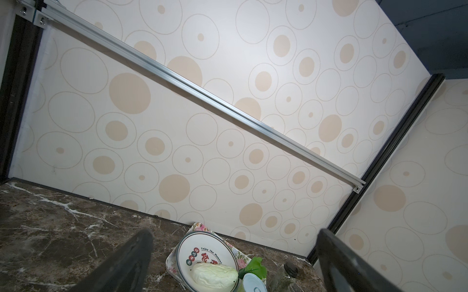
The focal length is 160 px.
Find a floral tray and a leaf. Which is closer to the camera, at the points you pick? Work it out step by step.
Floral tray: pixel (174, 274), depth ≈ 40.6 cm
Leaf: pixel (254, 268), depth ≈ 46.5 cm
Compare the depths: 40.6 < 46.5
Closer: floral tray
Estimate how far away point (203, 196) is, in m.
0.621
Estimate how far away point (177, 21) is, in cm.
44.1
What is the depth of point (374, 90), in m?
0.646
